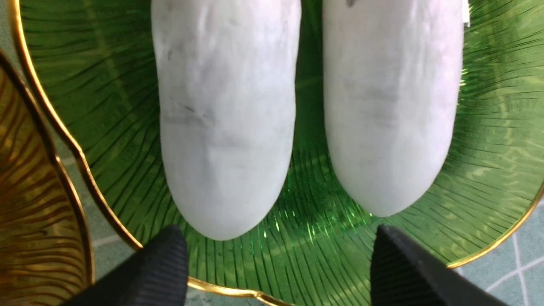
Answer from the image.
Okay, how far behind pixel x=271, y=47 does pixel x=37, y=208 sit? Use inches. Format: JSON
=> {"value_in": 1.3}
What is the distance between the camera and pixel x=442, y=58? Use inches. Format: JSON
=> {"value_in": 5.7}
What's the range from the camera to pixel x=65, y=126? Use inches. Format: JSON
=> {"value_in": 5.3}
